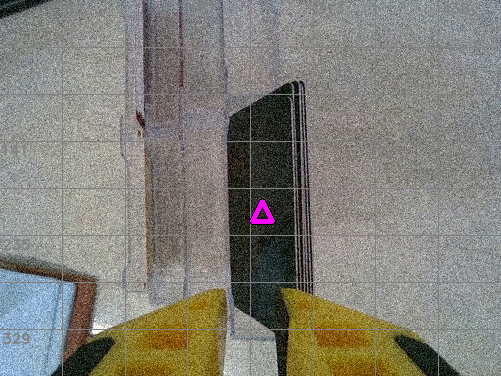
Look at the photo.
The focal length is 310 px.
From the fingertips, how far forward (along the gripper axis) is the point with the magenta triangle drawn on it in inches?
Roughly 1.3 in
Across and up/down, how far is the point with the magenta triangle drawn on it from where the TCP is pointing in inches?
Right: 0.2 in, then up: 0.5 in
